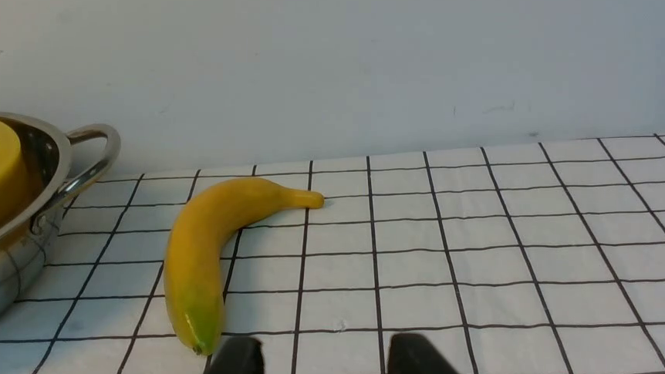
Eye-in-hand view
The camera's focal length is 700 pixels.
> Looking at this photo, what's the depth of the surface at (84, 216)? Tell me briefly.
Roughly 50.6 cm.
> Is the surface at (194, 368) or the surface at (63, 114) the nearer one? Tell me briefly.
The surface at (194, 368), by the look of it.
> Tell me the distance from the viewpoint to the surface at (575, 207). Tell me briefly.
46.0 cm from the camera.
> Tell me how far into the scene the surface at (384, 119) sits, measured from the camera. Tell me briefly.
Maybe 54.9 cm.
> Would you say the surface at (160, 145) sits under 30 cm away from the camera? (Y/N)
N.
